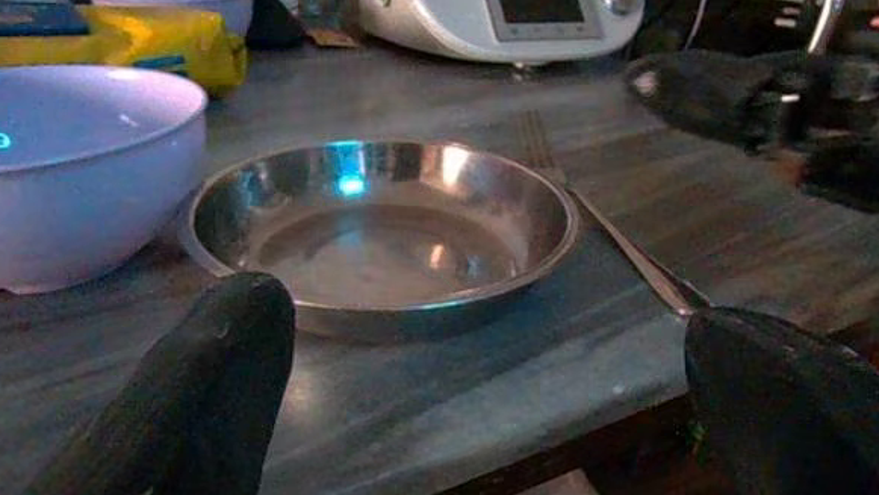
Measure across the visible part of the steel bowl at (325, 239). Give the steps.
Real span ≈ 14.3 cm
Opposite edges: (182, 236), (572, 246)
Span in pixels = √((572 − 182)² + (246 − 236)²) = 390 px
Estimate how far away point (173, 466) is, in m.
0.060
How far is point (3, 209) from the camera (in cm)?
18.7
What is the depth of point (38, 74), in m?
0.276
